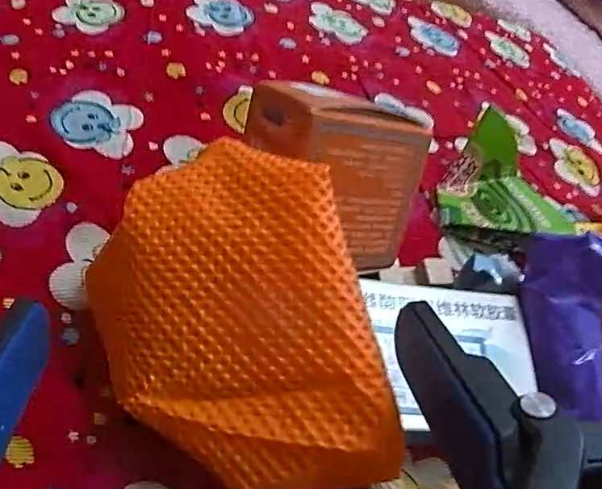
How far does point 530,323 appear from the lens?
0.160 meters

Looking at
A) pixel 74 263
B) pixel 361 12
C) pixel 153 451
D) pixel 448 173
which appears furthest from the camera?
pixel 361 12

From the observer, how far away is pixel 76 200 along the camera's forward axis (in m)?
0.162

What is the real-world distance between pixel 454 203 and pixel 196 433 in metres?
0.152

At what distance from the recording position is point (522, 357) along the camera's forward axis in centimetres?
15.4

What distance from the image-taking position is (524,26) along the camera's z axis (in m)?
0.716

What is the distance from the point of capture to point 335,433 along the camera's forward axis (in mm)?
99

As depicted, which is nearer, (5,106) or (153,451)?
(153,451)

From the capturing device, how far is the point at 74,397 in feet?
0.415

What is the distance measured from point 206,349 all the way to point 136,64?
0.521 feet

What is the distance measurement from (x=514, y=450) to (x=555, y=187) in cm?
21.3

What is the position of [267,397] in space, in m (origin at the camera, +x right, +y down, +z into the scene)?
(-0.006, 0.033, 0.103)

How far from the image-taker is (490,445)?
74mm

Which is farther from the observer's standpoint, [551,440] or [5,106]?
[5,106]

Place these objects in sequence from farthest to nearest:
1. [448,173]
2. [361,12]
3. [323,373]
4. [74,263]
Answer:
[361,12]
[448,173]
[74,263]
[323,373]

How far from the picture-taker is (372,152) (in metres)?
0.137

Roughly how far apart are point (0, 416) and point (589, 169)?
0.311 m

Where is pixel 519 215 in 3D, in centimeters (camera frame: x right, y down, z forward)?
(9.9, -1.0, 21.0)

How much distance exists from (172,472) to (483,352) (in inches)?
3.93

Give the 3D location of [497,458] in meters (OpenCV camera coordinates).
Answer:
(0.033, 0.036, 0.072)

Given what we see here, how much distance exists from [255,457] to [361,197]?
0.252ft

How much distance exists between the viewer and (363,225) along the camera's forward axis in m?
0.146
